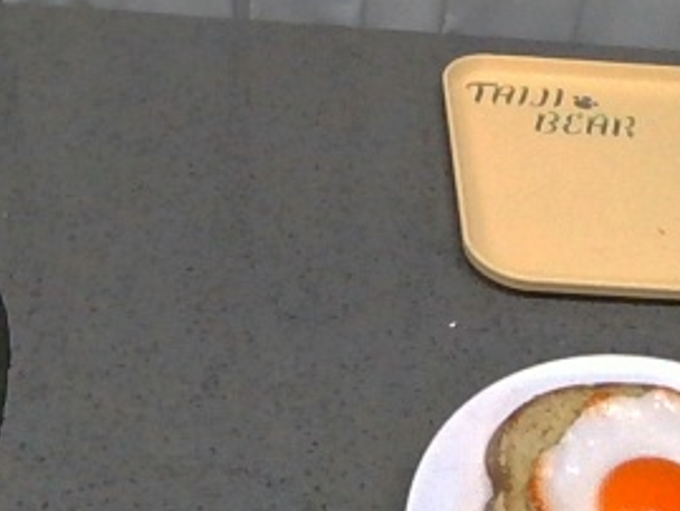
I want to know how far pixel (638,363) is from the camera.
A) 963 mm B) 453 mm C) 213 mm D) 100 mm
B) 453 mm
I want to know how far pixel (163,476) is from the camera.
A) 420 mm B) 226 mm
A) 420 mm
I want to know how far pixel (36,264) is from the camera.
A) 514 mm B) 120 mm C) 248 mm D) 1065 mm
A) 514 mm
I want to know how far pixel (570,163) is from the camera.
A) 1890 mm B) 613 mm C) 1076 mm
B) 613 mm
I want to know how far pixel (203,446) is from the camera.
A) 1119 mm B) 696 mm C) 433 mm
C) 433 mm
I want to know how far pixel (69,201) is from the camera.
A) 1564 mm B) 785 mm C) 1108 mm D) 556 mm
D) 556 mm
